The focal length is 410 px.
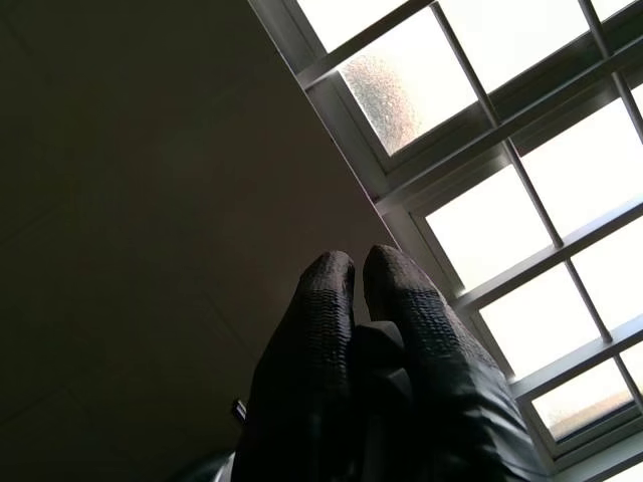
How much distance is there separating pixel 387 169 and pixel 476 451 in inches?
20.41

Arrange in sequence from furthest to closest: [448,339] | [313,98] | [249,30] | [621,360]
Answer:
1. [621,360]
2. [313,98]
3. [249,30]
4. [448,339]

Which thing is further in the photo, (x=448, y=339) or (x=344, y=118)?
(x=344, y=118)

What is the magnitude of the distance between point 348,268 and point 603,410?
0.79m

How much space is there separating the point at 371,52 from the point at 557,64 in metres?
0.24

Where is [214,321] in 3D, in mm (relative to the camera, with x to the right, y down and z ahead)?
(-138, 112, 520)

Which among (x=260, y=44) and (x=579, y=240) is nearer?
(x=260, y=44)

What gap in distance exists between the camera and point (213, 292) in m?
0.51

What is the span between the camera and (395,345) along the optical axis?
6.5cm

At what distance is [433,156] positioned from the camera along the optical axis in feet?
1.81

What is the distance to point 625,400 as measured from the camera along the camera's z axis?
66.5 cm

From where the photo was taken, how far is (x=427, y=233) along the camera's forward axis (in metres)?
0.58

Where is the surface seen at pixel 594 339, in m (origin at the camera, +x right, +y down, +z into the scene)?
(0.412, 0.160, 0.614)

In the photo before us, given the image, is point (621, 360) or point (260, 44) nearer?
point (260, 44)

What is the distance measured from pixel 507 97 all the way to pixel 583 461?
0.60 meters

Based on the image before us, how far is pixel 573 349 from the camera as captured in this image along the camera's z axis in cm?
62.2

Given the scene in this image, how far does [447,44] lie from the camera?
52.8cm

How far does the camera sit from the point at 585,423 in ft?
2.21

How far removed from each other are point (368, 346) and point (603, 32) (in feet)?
2.04

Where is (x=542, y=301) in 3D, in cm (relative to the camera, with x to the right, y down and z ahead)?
(33.4, 10.2, 61.5)

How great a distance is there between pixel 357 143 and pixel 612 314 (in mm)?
473

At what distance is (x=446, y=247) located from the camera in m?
0.59

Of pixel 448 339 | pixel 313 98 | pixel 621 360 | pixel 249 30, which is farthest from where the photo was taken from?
pixel 621 360
